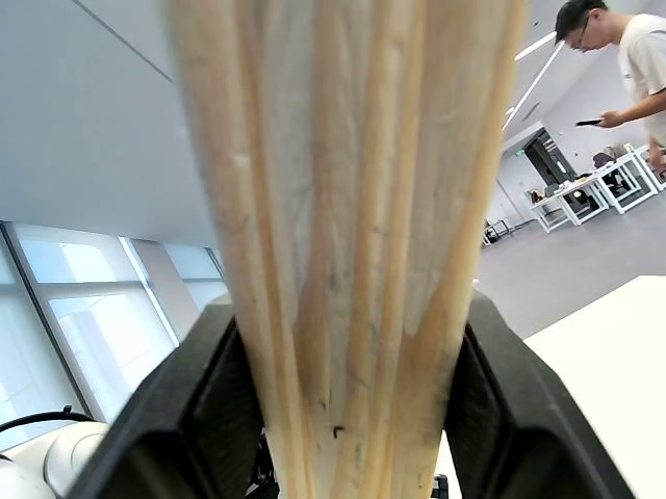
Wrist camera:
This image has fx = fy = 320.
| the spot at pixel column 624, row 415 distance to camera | 39.3 centimetres |
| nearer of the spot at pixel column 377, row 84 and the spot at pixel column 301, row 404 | The spot at pixel column 377, row 84 |
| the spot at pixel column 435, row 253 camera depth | 5.7 centimetres |
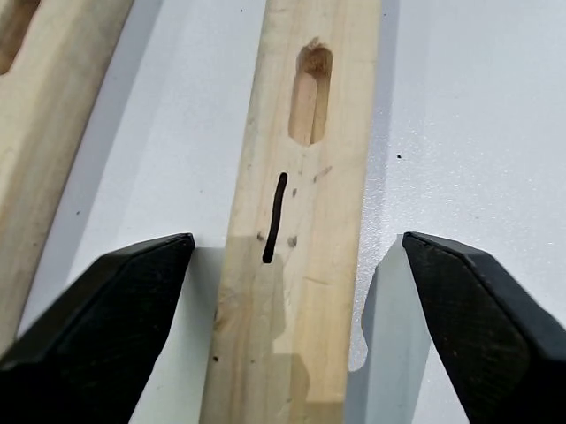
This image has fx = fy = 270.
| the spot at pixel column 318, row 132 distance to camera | 8.6 centimetres |
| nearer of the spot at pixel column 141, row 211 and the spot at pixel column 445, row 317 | The spot at pixel column 445, row 317 |
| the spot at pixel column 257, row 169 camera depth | 8.2 centimetres |
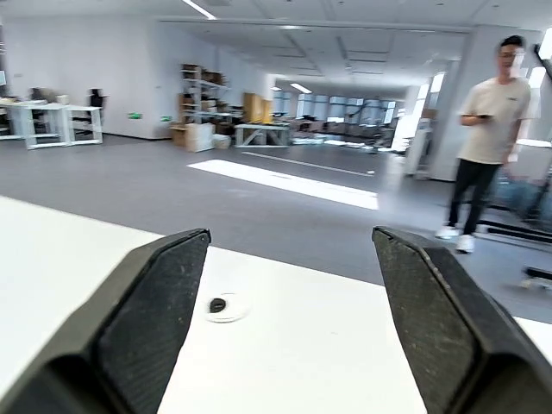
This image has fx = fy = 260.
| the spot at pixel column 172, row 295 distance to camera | 7.5 centimetres |
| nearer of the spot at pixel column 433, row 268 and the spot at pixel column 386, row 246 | The spot at pixel column 433, row 268 |
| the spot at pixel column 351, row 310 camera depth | 36.5 centimetres |
